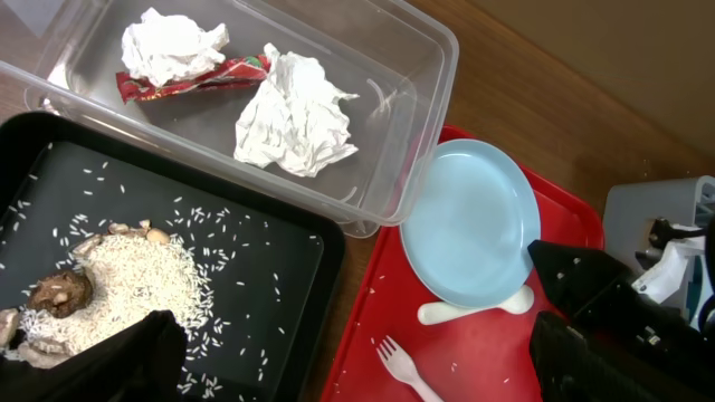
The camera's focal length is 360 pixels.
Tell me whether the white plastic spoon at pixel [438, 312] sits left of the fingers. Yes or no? No.
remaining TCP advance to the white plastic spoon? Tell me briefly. 220 mm along the approach axis.
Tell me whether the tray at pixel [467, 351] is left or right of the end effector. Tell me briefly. The tray at pixel [467, 351]? right.
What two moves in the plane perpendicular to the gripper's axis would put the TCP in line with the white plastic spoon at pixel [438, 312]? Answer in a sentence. It's 85 mm right and 199 mm down.
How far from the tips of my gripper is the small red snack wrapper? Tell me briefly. 293 mm, roughly.
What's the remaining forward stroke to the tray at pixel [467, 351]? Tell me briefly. Roughly 211 mm.
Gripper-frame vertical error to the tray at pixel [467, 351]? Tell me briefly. Approximately 247 mm down.
